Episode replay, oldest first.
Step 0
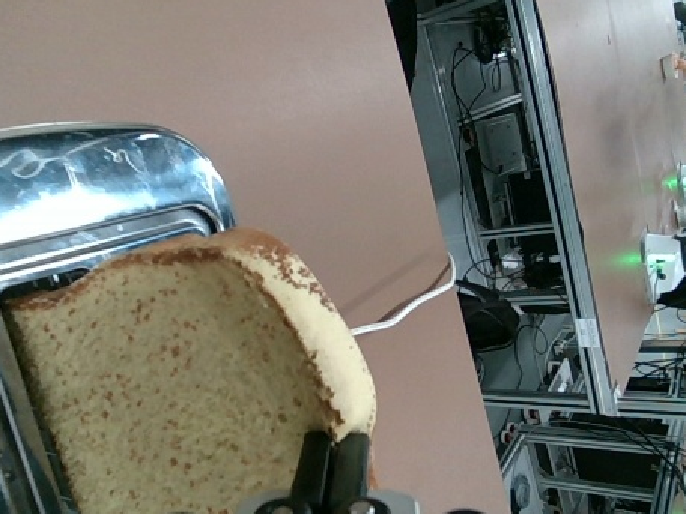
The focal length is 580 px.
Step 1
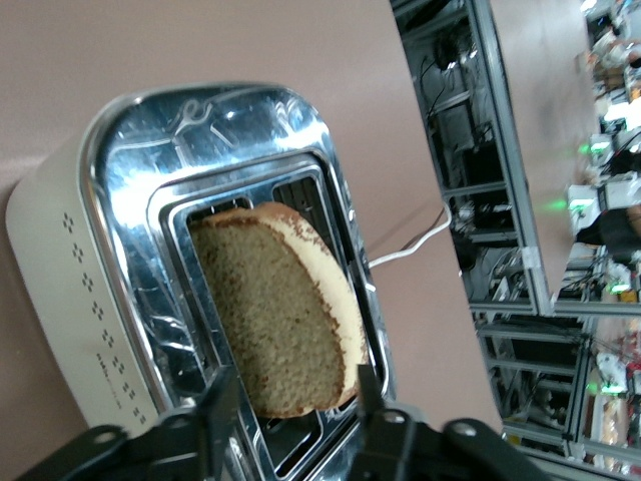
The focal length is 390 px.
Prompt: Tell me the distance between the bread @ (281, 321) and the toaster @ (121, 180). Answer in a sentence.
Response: The bread @ (281, 321) and the toaster @ (121, 180) sit about 8.7 cm from each other.

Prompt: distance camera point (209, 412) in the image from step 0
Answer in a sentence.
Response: The camera depth at point (209, 412) in the image from step 0 is 17.6 cm.

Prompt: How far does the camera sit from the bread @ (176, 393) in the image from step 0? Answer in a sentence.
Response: The bread @ (176, 393) in the image from step 0 lies at roughly 18.2 cm from the camera.

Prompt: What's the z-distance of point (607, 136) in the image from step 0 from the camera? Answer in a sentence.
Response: Measured from the camera, point (607, 136) in the image from step 0 is 162.9 cm away.

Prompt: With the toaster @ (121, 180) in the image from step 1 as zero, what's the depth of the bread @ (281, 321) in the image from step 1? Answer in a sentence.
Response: With the toaster @ (121, 180) in the image from step 1 set to zero depth, the bread @ (281, 321) in the image from step 1 sits at 3.0 cm.

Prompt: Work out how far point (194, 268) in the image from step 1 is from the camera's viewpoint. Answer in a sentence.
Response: In camera coordinates, point (194, 268) in the image from step 1 has a depth of 16.3 cm.

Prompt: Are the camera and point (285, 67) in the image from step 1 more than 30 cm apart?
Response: yes

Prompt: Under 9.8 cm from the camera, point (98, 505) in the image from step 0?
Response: no

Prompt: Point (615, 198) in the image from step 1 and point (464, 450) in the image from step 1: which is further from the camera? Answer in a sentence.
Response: Looking at point (615, 198) in the image from step 1 and point (464, 450) in the image from step 1, the one further back is point (615, 198) in the image from step 1.

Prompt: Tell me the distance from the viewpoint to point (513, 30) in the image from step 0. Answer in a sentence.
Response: Point (513, 30) in the image from step 0 sits 128.4 cm from the camera.

